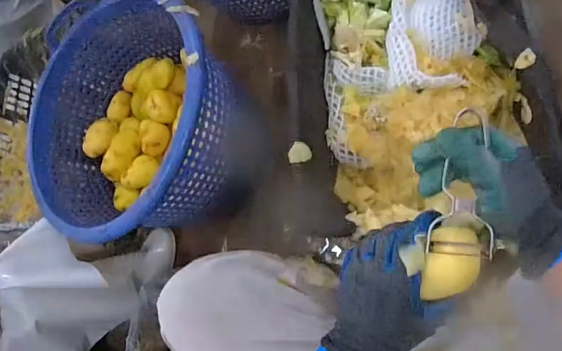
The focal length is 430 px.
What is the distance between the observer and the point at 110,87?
35.86 inches

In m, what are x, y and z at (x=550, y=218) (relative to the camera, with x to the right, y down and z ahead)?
(0.202, 0.034, 0.282)

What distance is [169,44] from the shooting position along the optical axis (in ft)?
2.995

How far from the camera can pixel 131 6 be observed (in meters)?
0.823

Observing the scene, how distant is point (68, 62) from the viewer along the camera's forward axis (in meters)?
0.811

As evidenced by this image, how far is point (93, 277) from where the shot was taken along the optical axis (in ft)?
2.446

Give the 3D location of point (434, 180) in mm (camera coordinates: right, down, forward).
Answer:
(126, 4, 340)

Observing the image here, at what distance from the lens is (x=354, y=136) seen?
689mm

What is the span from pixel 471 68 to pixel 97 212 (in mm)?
734

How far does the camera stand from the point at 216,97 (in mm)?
717

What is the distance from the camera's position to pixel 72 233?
68.6cm

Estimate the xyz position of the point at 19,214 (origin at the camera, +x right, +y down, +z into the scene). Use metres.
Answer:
(-0.625, 0.093, 0.884)

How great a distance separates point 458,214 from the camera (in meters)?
0.326
